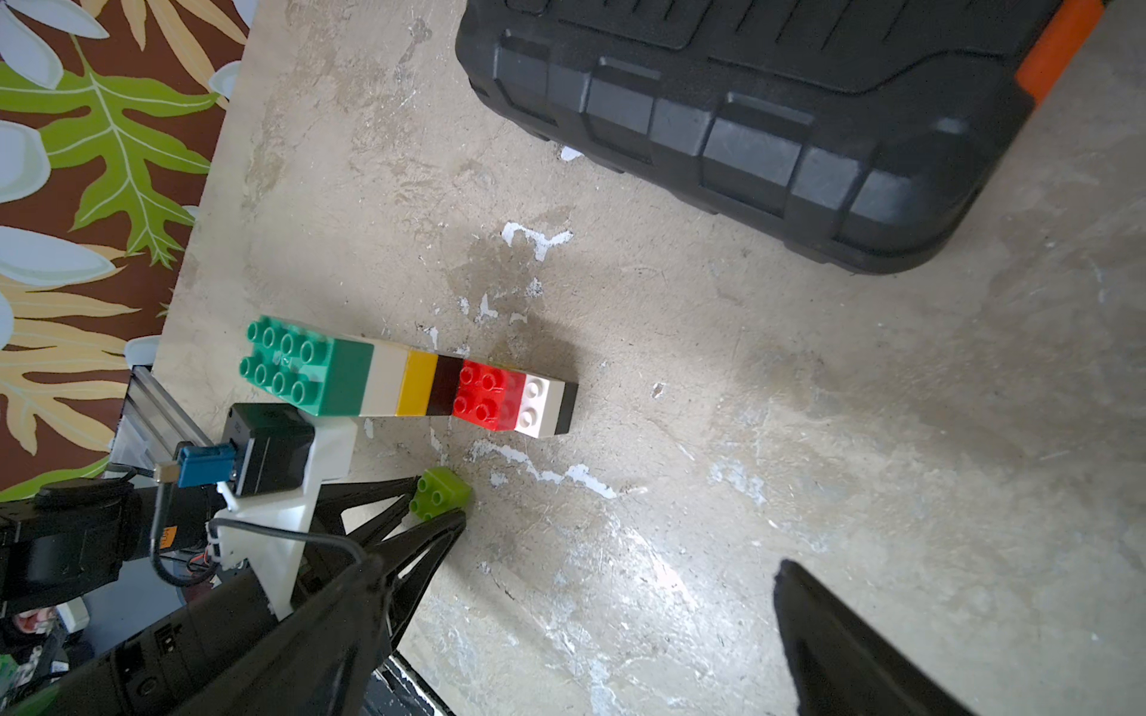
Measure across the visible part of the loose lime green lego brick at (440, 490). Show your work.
True size ≈ 4.0 cm
Endpoints: (412, 500), (466, 482)
Apparent size = √((466 − 412)² + (500 − 482)²) = 57 px
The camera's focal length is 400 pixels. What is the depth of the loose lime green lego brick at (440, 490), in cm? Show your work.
Depth = focal length × true size ÷ apparent size = 400 × 4.0 ÷ 57 = 28.1 cm
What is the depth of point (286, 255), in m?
0.44
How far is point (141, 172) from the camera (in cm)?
52.8
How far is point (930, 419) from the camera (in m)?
0.18
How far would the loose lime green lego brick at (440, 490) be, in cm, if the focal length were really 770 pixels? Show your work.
Depth = focal length × true size ÷ apparent size = 770 × 4.0 ÷ 57 = 54.0 cm
